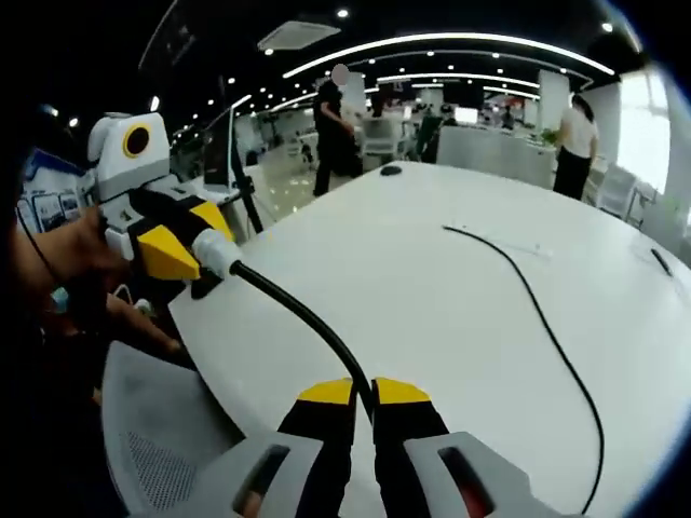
Tell me which of pixel (476, 167) and pixel (366, 126) is more distant from the lens. Pixel (366, 126)
What's the front-to-back distance from pixel (260, 442) to pixel (468, 89), relative to the camera? (Unit: cm) About 215.8 centimetres
From this vantage point, how far off is pixel (228, 383)? (Unit: cm) About 27.0 centimetres
Work out how far pixel (303, 116) is from the camera's viewpoint. (Unit: cm) About 487.8 centimetres
